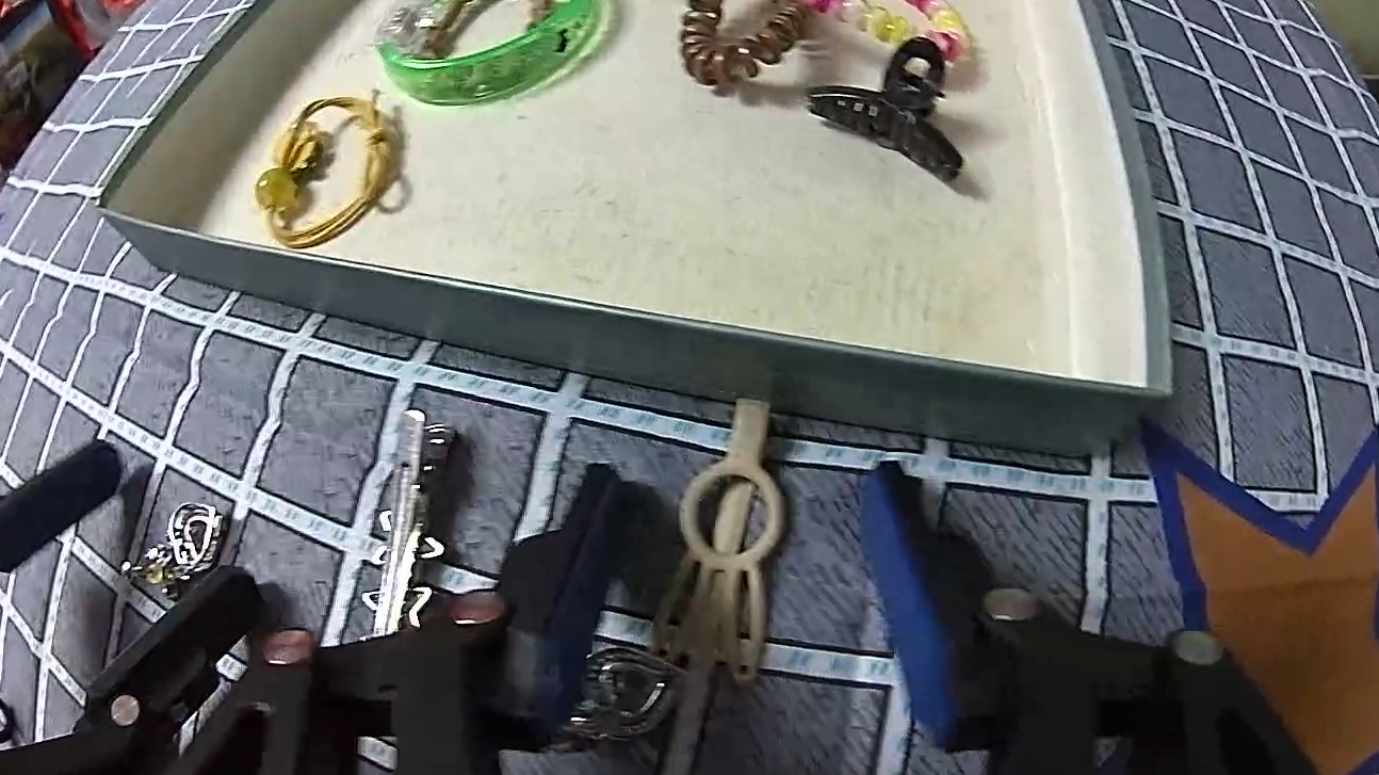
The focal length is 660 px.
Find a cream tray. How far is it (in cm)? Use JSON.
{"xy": [625, 223], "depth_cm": 15.9}
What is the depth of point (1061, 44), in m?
0.177
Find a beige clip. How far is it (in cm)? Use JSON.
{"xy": [713, 613], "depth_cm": 11.5}
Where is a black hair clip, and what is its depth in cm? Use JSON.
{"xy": [891, 117], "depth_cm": 16.0}
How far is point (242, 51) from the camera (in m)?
0.179
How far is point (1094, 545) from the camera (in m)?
0.120
